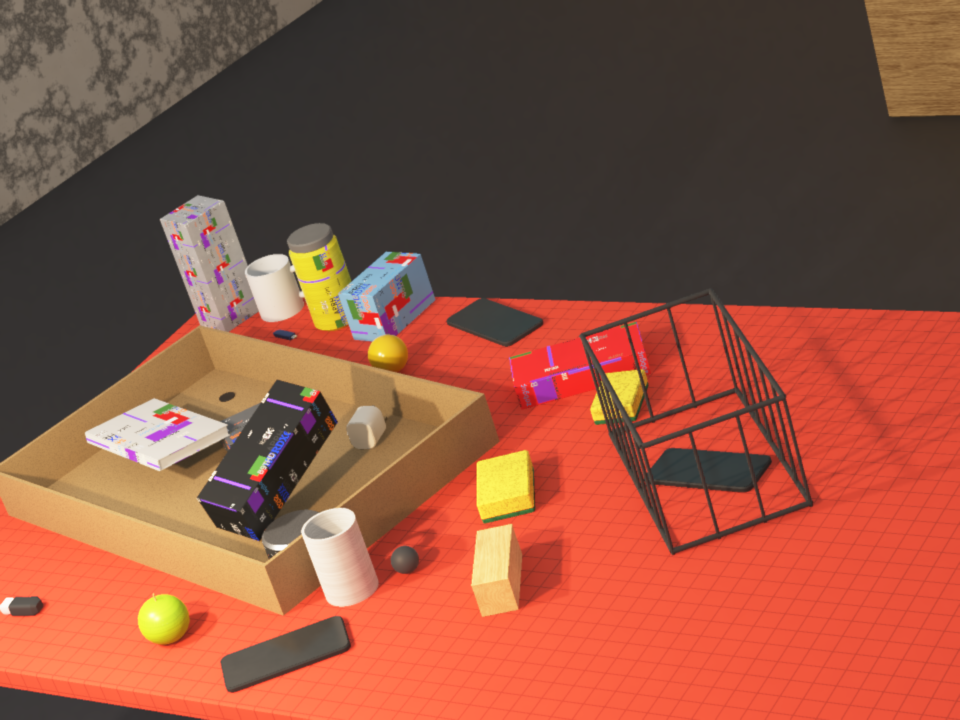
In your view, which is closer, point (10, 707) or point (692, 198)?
point (10, 707)

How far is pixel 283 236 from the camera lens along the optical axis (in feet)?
17.844

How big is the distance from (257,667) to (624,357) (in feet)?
2.220

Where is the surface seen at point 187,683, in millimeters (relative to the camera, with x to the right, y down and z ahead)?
(-348, 385, 2825)

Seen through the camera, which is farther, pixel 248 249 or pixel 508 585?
pixel 248 249

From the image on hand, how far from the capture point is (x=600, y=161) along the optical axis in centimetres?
531.1

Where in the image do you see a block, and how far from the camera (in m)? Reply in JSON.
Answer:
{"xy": [497, 570], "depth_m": 2.763}

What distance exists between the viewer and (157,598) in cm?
289.8

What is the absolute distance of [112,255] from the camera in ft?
18.439

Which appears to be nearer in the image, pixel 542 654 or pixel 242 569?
pixel 542 654

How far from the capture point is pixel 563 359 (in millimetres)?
3180

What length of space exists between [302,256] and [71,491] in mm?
482

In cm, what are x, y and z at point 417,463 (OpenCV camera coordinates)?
(-7.9, 13.1, 301.3)

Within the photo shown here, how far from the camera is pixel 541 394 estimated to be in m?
3.159

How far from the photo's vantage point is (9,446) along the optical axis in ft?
16.082

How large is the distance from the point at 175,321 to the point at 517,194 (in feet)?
2.647

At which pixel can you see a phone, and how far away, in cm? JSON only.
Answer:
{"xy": [284, 654], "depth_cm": 280.6}

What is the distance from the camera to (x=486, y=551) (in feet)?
9.201

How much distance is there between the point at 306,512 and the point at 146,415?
16.43 inches
